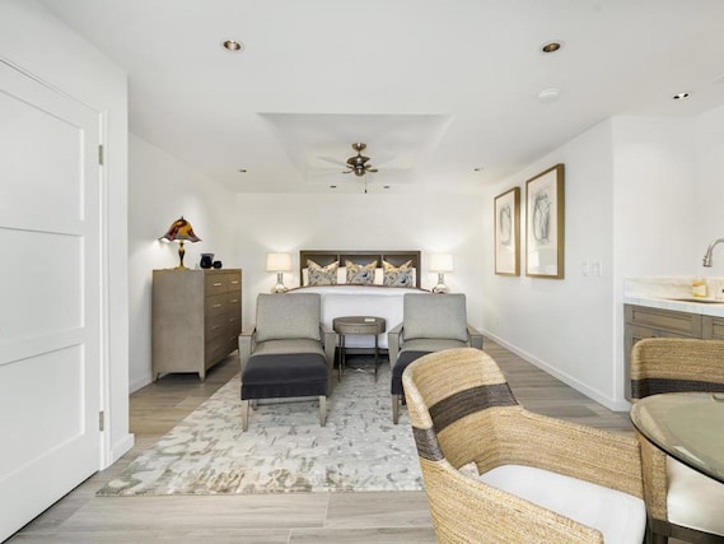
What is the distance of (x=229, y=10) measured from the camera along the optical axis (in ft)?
5.92

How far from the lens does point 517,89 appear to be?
98.6 inches

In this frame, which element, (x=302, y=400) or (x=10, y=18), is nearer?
(x=10, y=18)

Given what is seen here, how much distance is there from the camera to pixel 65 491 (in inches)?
76.5

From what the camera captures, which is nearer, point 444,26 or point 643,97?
point 444,26

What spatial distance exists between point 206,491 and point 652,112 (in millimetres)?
4134

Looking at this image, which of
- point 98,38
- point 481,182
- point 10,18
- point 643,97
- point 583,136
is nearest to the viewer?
point 10,18

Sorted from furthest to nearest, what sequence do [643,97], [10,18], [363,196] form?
[363,196] → [643,97] → [10,18]

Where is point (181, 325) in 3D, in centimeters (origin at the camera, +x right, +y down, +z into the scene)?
(-184, 55, 380)

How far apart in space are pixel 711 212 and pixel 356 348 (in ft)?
11.6

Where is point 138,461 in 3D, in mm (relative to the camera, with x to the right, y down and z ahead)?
(-1344, 1142, 2254)

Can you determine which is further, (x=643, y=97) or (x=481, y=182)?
(x=481, y=182)

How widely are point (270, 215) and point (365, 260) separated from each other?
187 cm

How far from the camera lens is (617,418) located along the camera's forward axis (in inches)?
108

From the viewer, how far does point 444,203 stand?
649 centimetres

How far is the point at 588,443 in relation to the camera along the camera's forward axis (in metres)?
1.08

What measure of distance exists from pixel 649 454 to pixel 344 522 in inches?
51.3

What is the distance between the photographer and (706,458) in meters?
0.76

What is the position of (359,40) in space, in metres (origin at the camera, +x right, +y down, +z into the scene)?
(-0.01, -1.27, 2.00)

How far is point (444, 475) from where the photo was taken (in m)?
0.82

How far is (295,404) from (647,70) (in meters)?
3.52

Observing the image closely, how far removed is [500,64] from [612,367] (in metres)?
2.53

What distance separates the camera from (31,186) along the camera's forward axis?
5.82ft
